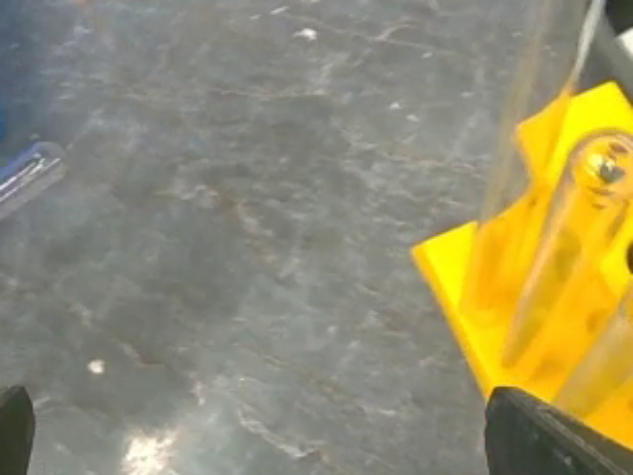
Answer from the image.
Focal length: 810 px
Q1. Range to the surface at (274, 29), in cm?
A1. Looks like 43.5 cm.

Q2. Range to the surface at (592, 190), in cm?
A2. Looks like 18.3 cm.

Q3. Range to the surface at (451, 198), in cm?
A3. Looks like 38.5 cm.

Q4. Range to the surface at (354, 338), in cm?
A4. Looks like 36.3 cm.

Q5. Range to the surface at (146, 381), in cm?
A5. Looks like 36.6 cm.

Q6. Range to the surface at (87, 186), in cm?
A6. Looks like 41.1 cm.

